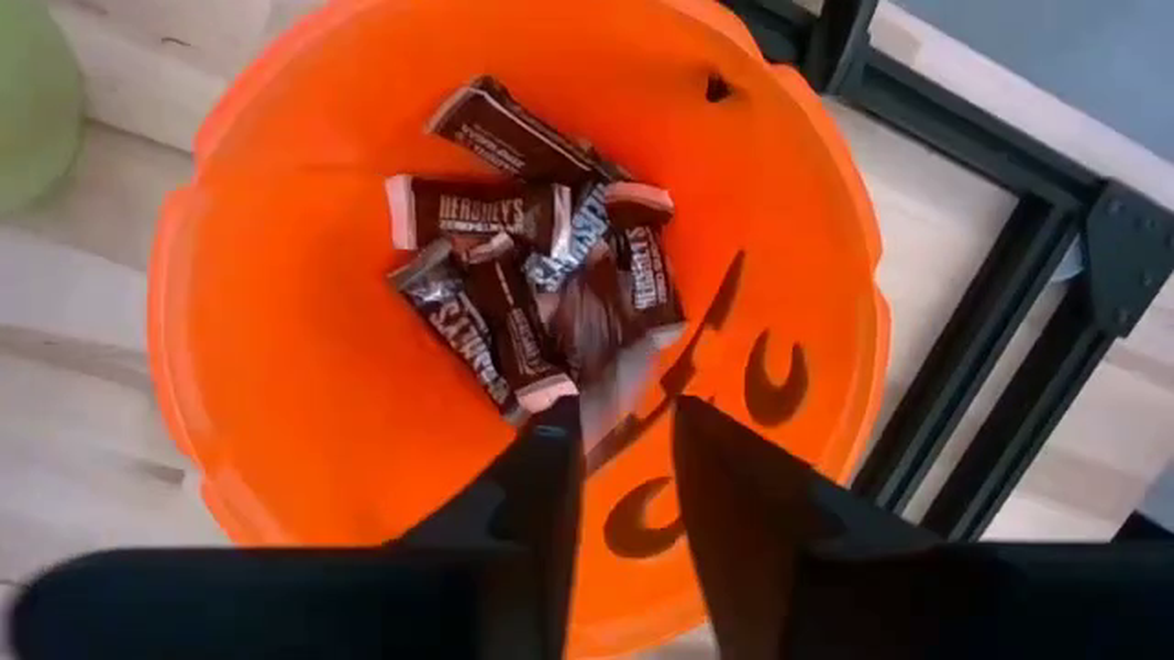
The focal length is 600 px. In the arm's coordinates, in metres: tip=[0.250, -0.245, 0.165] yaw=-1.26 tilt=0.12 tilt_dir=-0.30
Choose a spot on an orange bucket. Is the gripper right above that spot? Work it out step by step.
Orange bucket: at (336, 424)
Spot straight below the gripper: (584, 276)
Offset right in the image ≈ -0.086 m
Offset up in the image ≈ -0.035 m
Image right, in the arm's axes = (cos(yaw), sin(yaw)) = (cos(-1.26), sin(-1.26)) = (0.306, -0.952)
Image up, in the arm's axes = (-sin(yaw), cos(yaw)) = (0.952, 0.306)
Move = offset right × image right + offset up × image up = -0.086 × (0.306, -0.952) + (-0.035) × (0.952, 0.306) = (-0.060, 0.071) m
New position = tip + move = (0.250, -0.245) + (-0.060, 0.071) = (0.190, -0.174) m
Distance to move = √((-0.060)² + 0.071²) = 0.093 m
Lined up (within 0.02 m)? 0.093 ≥ 0.02, so no
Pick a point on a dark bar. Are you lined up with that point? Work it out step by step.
Dark bar: at (1070, 349)
Spot straight below the gripper: (584, 276)
Offset right in the image ≈ 0.251 m
Offset up in the image ≈ -0.042 m
Image right, in the arm's axes = (cos(yaw), sin(yaw)) = (cos(-1.26), sin(-1.26)) = (0.306, -0.952)
Image up, in the arm's axes = (-sin(yaw), cos(yaw)) = (0.952, 0.306)
Move = offset right × image right + offset up × image up = 0.251 × (0.306, -0.952) + (-0.042) × (0.952, 0.306) = (0.037, -0.252) m
New position = tip + move = (0.250, -0.245) + (0.037, -0.252) = (0.287, -0.497) m
Distance to move = √(0.037² + (-0.252)²) = 0.255 m
Lined up (within 0.02 m)? 0.255 ≥ 0.02, so no
